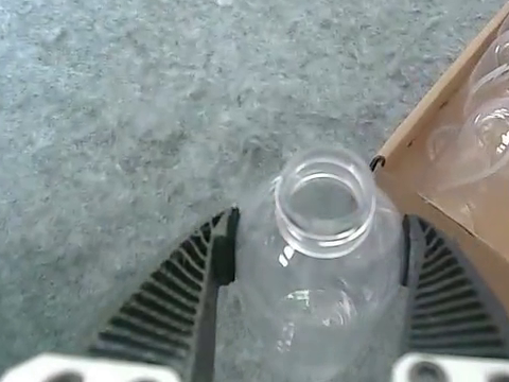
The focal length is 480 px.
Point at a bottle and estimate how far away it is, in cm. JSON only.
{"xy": [319, 244], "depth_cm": 11.8}
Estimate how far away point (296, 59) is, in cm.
31.2
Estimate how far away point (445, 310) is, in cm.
9.2
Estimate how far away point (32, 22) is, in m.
0.298
